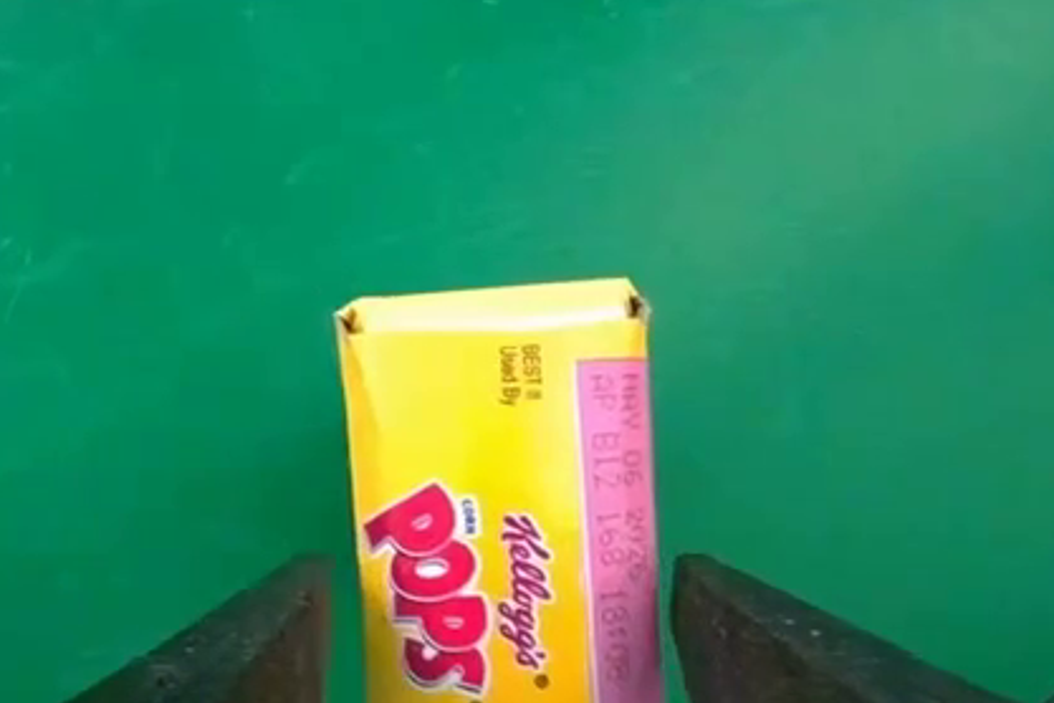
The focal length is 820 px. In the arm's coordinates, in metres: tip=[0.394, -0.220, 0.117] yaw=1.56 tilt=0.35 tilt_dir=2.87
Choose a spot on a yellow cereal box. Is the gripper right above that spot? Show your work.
Yellow cereal box: at (491, 372)
Going straight down, the gripper lands at: (505, 588)
Gap right in the picture ≈ -0.003 m
Gap up in the picture ≈ 0.028 m
Picture right, in the arm's axes = (cos(yaw), sin(yaw)) = (cos(1.56), sin(1.56)) = (0.011, 1.000)
Picture up, in the arm's axes = (-sin(yaw), cos(yaw)) = (-1.000, 0.011)
Move = gap right × picture right + gap up × picture up = -0.003 × (0.011, 1.000) + 0.028 × (-1.000, 0.011) = (-0.028, -0.003) m
New position = tip + move = (0.394, -0.220) + (-0.028, -0.003) = (0.366, -0.223) m
Distance to move = √((-0.028)² + (-0.003)²) = 0.028 m
Lined up (within 0.02 m)? 0.028 ≥ 0.02, so no
